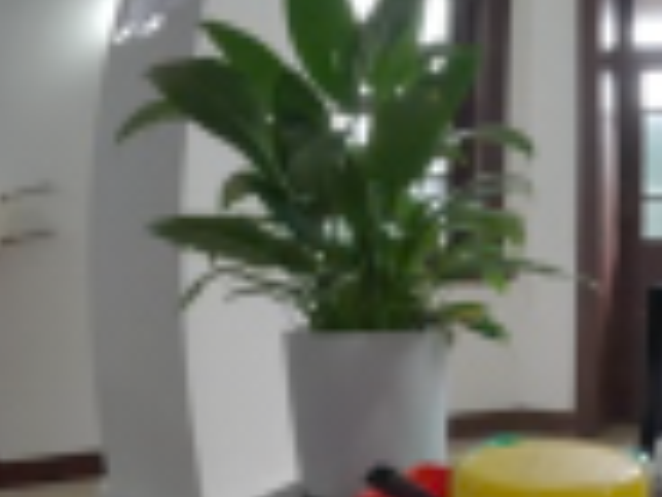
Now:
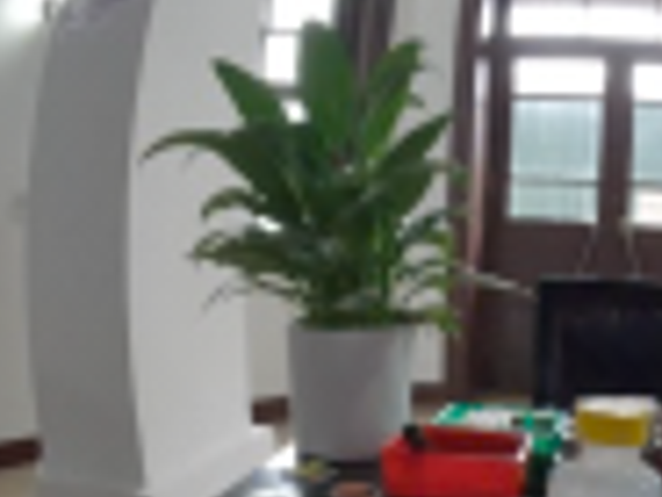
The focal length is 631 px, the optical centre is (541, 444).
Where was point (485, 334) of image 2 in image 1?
[620, 360]
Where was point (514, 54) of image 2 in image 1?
[640, 66]
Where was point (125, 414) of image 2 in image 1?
[183, 432]
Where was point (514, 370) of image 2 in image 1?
[650, 401]
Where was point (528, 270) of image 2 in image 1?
out of view
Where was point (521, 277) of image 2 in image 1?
[658, 302]
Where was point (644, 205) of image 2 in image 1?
out of view
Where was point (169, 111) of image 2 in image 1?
hidden
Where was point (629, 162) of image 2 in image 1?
out of view
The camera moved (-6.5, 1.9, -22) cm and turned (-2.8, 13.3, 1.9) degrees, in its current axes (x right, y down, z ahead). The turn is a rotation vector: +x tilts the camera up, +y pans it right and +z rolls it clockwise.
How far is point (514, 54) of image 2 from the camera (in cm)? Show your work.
In image 1: (640, 66)
Lens distortion: too large to triangulate
Estimated depth: about 344.5 cm
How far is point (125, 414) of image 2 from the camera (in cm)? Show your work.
In image 1: (183, 432)
Lens distortion: too large to triangulate
Estimated depth: about 115.7 cm
